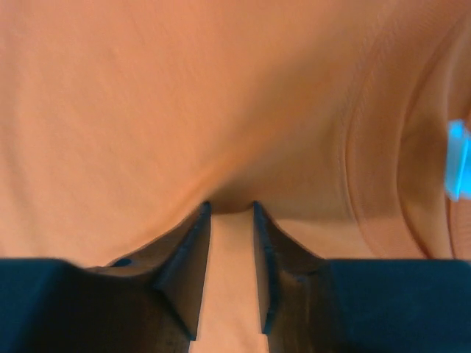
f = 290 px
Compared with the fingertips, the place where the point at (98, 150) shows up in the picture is higher.
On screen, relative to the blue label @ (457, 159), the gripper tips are lower.
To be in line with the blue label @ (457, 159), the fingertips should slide 10cm to the right.
